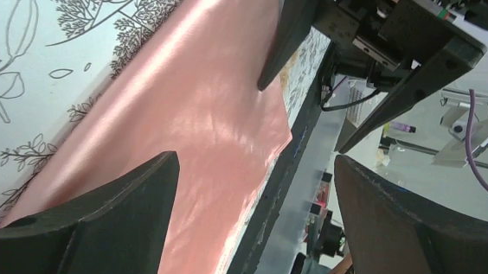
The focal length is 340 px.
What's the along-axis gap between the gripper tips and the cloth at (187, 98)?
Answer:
5.1 centimeters
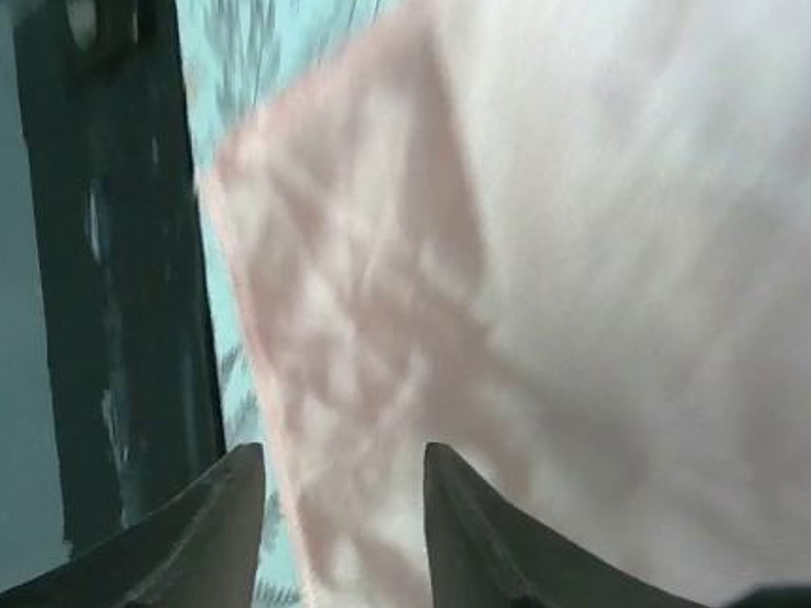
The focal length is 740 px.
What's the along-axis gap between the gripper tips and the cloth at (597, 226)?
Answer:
6.1 centimeters
